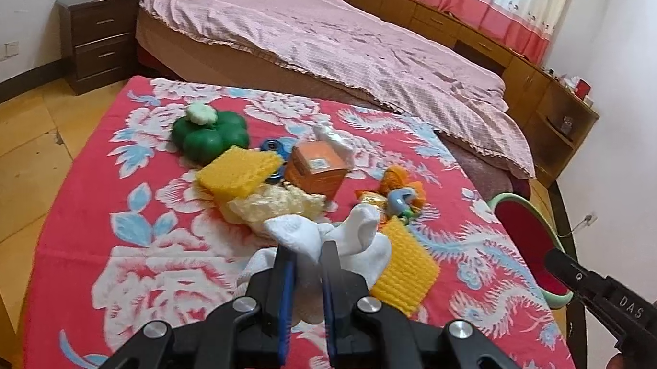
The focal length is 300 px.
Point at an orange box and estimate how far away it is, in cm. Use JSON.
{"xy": [316, 168], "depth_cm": 27.4}
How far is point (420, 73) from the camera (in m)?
1.094
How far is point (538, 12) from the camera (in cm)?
206.5
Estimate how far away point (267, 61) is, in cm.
94.2
